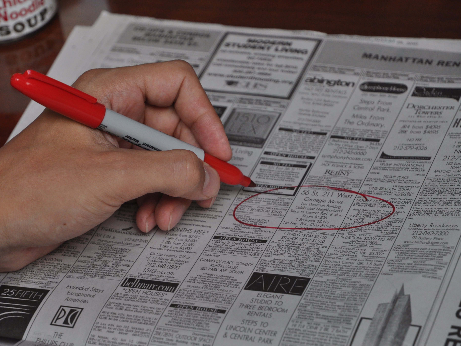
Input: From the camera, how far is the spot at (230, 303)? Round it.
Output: 37 centimetres
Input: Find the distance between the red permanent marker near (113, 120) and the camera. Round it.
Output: 39 centimetres
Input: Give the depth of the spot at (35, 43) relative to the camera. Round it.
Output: 54 centimetres
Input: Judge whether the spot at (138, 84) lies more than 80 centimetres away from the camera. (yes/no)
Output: no
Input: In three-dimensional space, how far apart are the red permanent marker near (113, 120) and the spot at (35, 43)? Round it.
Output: 18 centimetres
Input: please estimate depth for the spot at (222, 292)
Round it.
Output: 37 centimetres
